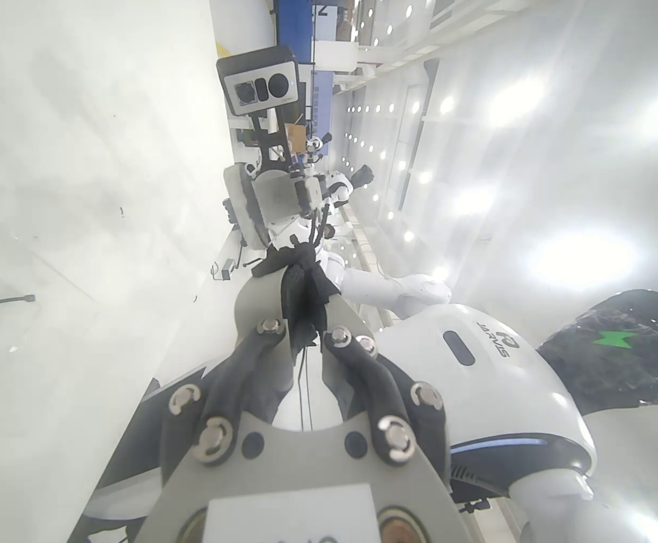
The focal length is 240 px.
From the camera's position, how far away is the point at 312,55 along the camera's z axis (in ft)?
15.399

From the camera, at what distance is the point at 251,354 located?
0.082 metres

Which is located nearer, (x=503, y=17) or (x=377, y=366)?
(x=377, y=366)

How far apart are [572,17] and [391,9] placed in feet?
10.573

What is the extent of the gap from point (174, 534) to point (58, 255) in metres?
0.255

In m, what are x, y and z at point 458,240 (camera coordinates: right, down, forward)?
(2.483, -0.594, 4.883)

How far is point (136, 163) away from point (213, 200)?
256mm

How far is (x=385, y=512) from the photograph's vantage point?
0.051 metres

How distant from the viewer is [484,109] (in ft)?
14.200

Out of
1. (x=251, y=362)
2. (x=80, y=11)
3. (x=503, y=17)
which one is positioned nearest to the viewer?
(x=251, y=362)

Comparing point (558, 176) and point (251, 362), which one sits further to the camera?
point (558, 176)

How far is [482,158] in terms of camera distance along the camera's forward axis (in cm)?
439.4

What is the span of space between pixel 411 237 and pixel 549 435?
5.927 metres

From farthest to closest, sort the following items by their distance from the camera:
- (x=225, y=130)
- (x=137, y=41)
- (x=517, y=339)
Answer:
(x=225, y=130) → (x=517, y=339) → (x=137, y=41)

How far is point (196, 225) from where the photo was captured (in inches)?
17.91

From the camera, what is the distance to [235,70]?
193 mm

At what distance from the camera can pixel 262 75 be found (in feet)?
0.652

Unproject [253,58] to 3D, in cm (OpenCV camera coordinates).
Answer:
(-6.4, -17.6, 19.7)

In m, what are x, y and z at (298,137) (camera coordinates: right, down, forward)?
(-0.281, -1.183, 2.127)

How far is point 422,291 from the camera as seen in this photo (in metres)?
0.610

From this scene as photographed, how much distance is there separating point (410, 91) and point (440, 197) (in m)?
2.655

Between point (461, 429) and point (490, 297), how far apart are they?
4.819 m

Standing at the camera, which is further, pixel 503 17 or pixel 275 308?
pixel 503 17
